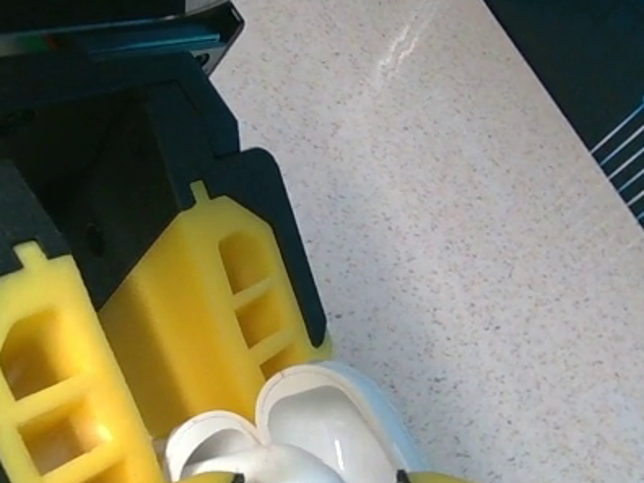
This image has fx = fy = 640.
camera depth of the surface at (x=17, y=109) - 0.088 m.
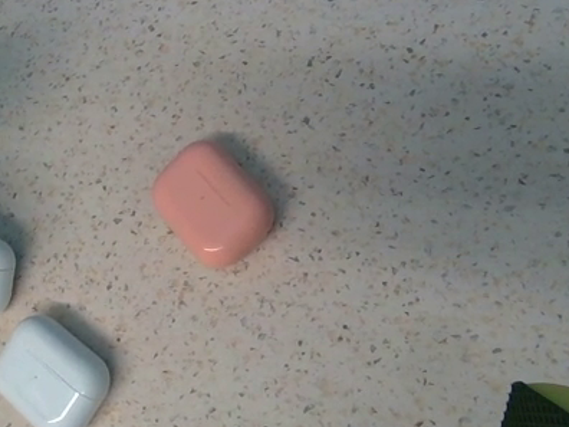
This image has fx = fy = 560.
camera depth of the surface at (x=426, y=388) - 0.238 m.
